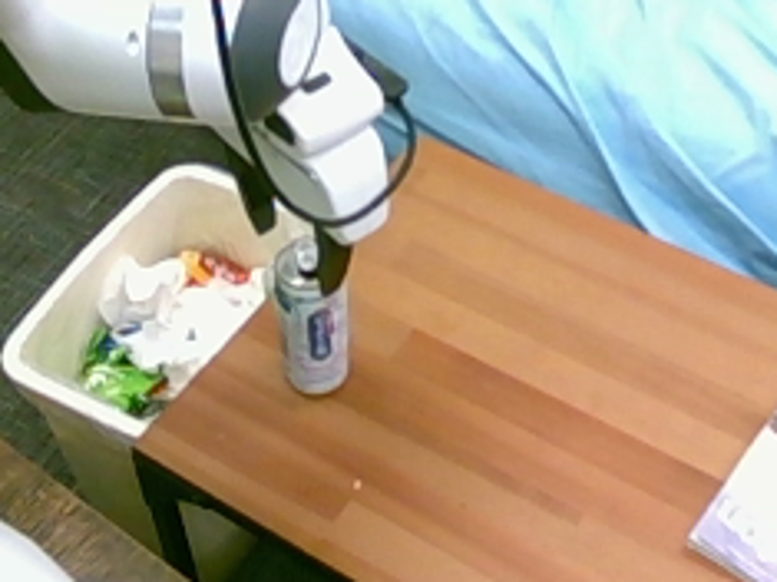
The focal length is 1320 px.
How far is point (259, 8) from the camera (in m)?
0.70
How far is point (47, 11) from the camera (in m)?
0.71
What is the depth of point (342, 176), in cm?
82.8
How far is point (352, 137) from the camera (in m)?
0.83
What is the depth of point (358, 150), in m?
0.83
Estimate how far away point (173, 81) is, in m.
0.71
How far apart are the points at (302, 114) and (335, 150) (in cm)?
3.3
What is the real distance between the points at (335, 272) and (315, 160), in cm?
15.0
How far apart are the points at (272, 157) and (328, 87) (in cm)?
9.3
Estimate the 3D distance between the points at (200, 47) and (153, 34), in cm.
2.7
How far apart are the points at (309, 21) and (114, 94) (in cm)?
11.7
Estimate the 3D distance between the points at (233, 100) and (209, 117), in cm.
2.4
